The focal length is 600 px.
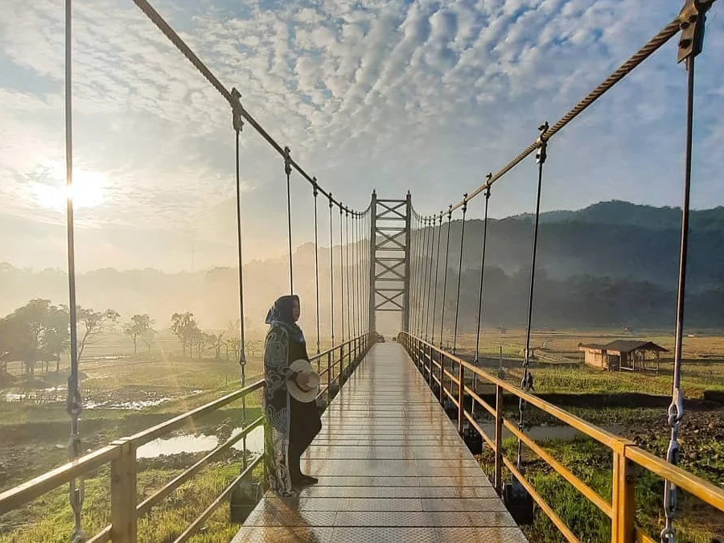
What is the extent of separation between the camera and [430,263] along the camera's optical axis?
51.1 ft

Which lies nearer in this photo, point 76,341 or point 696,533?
point 76,341

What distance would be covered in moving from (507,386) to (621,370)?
3464 cm

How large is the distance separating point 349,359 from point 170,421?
9.62m

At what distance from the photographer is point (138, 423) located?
2754 cm

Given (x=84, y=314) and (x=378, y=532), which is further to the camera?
(x=84, y=314)

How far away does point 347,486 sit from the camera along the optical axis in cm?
390

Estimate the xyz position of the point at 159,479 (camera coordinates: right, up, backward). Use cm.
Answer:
(-508, -525, -1538)

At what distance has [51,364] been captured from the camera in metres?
56.5

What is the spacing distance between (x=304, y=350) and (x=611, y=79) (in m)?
2.41

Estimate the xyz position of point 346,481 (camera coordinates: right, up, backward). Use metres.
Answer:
(-0.10, -1.40, -4.02)

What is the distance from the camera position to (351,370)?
12.1m

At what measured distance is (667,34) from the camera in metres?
2.63

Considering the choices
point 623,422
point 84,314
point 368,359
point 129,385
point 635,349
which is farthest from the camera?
point 84,314

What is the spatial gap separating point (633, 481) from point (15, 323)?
191 ft

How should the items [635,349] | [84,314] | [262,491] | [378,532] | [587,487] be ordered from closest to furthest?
1. [587,487]
2. [378,532]
3. [262,491]
4. [635,349]
5. [84,314]

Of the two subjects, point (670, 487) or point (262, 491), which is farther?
point (262, 491)

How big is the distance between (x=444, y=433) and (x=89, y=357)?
6816 cm

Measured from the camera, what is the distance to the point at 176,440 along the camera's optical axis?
23.5 m

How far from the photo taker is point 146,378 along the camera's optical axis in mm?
47781

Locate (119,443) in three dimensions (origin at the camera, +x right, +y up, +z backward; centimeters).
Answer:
(-77, -55, -195)

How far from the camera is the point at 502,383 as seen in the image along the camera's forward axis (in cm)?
391

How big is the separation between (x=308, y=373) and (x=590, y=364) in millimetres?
38581
